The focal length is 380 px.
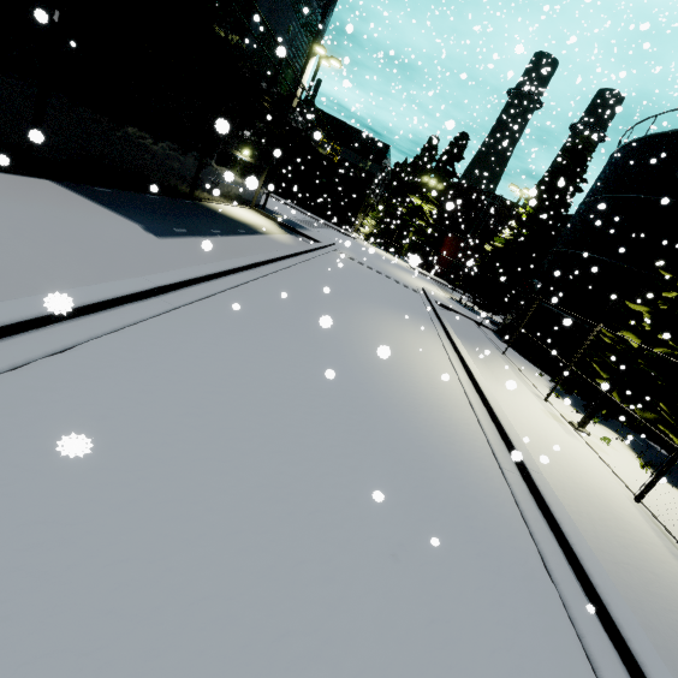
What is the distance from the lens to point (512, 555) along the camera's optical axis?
15.8 feet

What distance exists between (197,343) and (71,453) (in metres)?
3.87

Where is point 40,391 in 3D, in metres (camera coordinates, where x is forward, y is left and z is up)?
(3.86, 2.92, -0.51)

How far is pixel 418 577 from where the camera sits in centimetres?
381

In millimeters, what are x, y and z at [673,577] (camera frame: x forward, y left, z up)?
(6013, -5432, -3870)

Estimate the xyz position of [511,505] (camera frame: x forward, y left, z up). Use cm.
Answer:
(593, -272, -262)

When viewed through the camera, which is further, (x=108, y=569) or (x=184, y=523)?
(x=184, y=523)

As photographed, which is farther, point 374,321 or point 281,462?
point 374,321

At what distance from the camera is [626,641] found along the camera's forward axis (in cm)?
390

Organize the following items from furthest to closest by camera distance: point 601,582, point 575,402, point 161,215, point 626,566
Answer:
point 575,402 → point 161,215 → point 626,566 → point 601,582

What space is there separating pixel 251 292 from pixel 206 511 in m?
6.90

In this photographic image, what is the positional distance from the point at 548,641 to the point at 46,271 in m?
8.57

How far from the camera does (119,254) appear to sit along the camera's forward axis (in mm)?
8551

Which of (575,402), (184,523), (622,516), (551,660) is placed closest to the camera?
(184,523)

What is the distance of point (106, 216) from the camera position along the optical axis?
9570 millimetres

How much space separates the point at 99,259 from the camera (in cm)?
790

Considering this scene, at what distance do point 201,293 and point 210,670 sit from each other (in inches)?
258

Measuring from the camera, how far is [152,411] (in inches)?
169

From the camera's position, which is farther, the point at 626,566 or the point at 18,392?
the point at 626,566

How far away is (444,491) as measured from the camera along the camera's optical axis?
544 cm

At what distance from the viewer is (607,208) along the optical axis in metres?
19.0

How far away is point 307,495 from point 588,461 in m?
8.54

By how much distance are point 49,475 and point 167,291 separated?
182 inches
